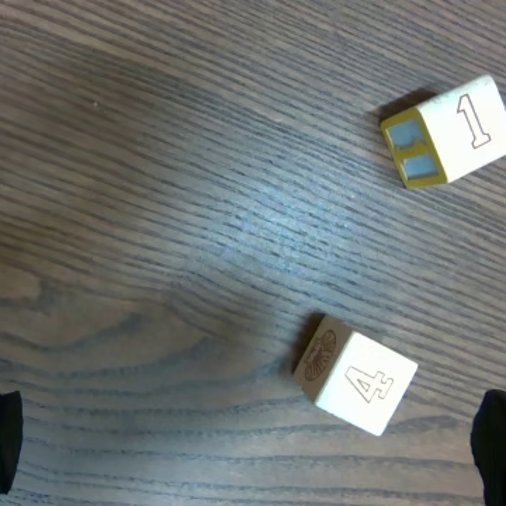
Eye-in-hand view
How far do I need to slide sideways to line up with the pale block at <354, 374>? Use cm. Leave out the unit. Count right as positive. 4.5
